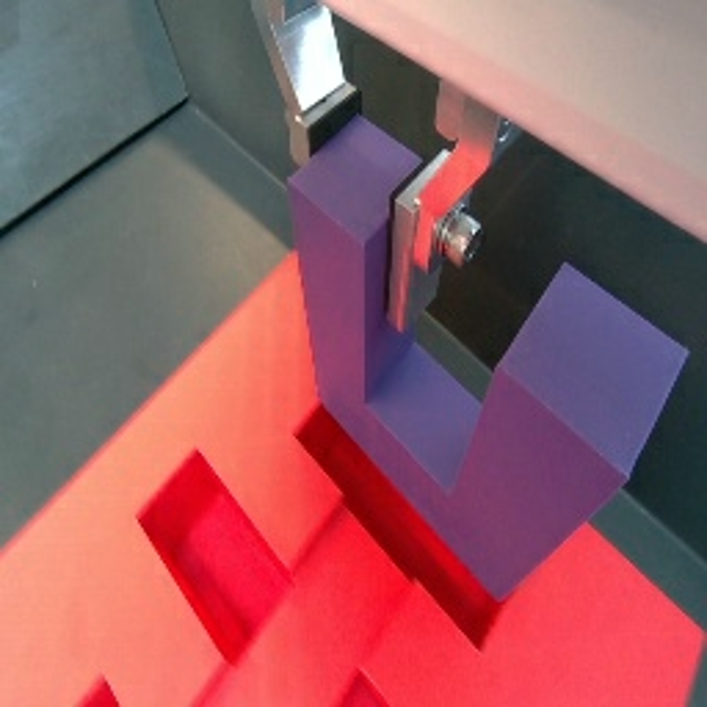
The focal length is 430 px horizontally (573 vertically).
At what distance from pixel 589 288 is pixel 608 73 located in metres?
0.056

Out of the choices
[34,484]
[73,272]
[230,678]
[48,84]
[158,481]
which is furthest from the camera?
[48,84]

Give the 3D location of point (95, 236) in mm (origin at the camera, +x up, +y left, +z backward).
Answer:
(68, 193, -329)

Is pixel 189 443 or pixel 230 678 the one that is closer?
pixel 230 678

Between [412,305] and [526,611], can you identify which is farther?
[526,611]

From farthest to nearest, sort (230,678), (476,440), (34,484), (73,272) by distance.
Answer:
(73,272)
(34,484)
(230,678)
(476,440)

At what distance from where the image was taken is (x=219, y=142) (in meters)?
0.374

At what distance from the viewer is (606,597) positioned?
173mm

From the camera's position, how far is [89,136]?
0.355m

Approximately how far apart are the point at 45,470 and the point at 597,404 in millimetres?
285

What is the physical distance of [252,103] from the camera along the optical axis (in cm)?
33.9

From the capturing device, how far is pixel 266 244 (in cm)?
32.5

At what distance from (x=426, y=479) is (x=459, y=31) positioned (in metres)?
0.122

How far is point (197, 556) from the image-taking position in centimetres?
22.3

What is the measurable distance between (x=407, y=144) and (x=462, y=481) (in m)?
0.175

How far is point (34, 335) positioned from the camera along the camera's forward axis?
0.292 meters

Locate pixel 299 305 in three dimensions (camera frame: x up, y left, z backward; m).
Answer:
(0.020, 0.025, -0.236)

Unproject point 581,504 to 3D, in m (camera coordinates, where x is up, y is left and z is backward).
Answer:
(-0.027, -0.057, -0.103)

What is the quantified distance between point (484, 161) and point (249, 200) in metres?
0.273

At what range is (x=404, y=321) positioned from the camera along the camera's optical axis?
0.141 meters

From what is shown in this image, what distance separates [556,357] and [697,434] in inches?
6.83

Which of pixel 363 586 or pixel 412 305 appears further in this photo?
pixel 363 586

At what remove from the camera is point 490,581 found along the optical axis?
0.169 m
